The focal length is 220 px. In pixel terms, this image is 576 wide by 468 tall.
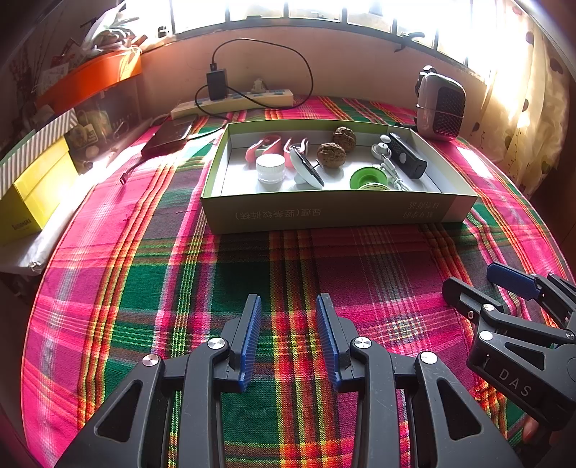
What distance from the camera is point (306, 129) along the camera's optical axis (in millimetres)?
238

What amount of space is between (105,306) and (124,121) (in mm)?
480

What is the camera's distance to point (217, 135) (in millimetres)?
289

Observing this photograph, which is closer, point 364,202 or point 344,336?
point 344,336

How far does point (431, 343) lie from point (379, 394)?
8.5 cm

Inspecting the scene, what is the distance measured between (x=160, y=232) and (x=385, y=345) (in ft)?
0.62

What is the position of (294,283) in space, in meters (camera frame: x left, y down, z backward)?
(-0.004, 0.024, -0.138)

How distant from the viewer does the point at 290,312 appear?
12.6cm

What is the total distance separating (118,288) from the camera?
13.0 cm

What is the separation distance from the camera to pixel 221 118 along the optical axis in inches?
13.85

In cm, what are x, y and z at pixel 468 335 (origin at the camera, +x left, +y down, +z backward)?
(-12.5, 6.3, -10.6)

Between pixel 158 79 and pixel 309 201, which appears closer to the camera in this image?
pixel 309 201

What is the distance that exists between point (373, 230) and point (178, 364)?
6.18 inches

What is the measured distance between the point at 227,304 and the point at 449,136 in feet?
1.52

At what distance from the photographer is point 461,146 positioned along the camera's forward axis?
337 millimetres

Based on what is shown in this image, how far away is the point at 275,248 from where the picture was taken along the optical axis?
15.4cm

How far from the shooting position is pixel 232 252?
0.500 feet

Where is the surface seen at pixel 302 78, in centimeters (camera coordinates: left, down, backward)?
(-3.6, -40.8, -43.3)

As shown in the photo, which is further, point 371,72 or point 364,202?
point 371,72

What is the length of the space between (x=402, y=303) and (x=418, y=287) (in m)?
0.02

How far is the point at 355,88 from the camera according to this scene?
0.45 metres

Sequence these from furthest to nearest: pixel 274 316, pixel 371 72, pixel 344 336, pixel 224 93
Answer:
pixel 371 72, pixel 224 93, pixel 274 316, pixel 344 336

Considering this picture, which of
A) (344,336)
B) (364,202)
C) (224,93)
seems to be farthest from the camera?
(224,93)
